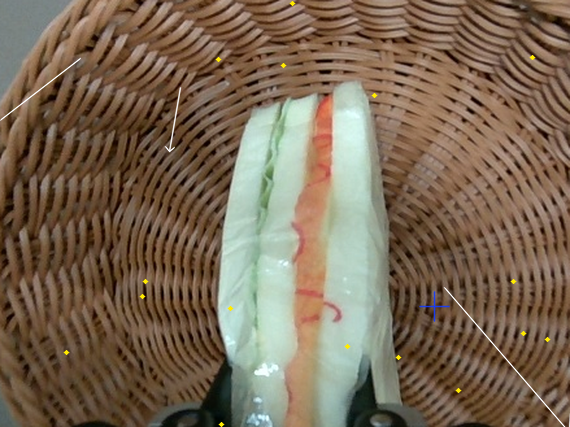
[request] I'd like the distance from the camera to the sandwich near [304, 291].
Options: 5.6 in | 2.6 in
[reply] 5.6 in
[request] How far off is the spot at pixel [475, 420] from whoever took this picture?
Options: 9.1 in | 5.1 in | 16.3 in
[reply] 9.1 in
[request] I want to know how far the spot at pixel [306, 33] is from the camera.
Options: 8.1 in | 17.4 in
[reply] 8.1 in
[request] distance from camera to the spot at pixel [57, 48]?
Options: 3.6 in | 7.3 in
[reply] 7.3 in
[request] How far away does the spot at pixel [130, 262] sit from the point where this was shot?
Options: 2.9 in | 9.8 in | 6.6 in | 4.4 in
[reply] 9.8 in
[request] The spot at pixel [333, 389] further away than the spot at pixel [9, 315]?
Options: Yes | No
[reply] No
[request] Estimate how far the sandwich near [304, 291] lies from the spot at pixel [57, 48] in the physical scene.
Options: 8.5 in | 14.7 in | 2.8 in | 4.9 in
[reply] 4.9 in
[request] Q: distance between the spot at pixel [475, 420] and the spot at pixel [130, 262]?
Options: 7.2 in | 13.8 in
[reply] 7.2 in
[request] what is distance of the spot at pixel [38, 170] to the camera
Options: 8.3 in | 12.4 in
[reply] 8.3 in
